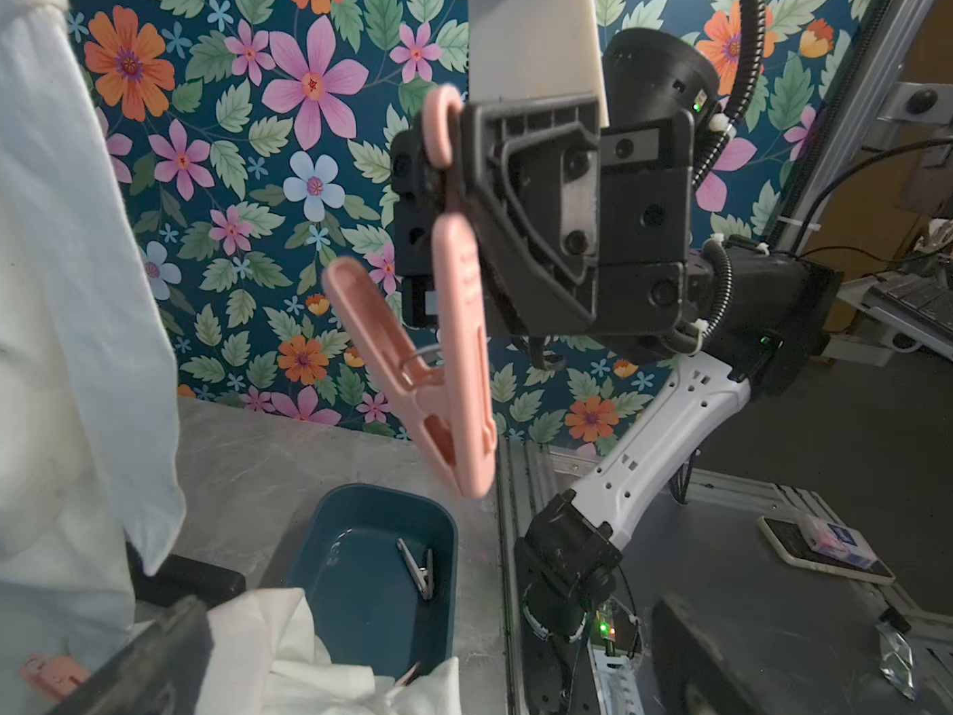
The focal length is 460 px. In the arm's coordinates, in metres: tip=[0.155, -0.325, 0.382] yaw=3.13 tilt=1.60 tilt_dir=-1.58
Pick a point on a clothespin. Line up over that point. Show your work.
Clothespin: at (451, 345)
Where the gripper would land: below the picture
Gap right in the picture: about -0.005 m
Gap up in the picture: about 0.015 m
Picture right, in the arm's axes = (cos(yaw), sin(yaw)) = (cos(3.13), sin(3.13)) = (-1.000, 0.012)
Picture up, in the arm's axes = (-sin(yaw), cos(yaw)) = (-0.012, -1.000)
Move = gap right * picture right + gap up * picture up = -0.005 * (-1.000, 0.012) + 0.015 * (-0.012, -1.000) = (0.005, -0.015) m
Target = tip + move = (0.155, -0.325) + (0.005, -0.015) = (0.160, -0.340) m
Distance to move = sqrt(0.005^2 + (-0.015)^2) = 0.016 m
Lined up to begin with (within 0.02 m)? 0.016 < 0.02, so yes
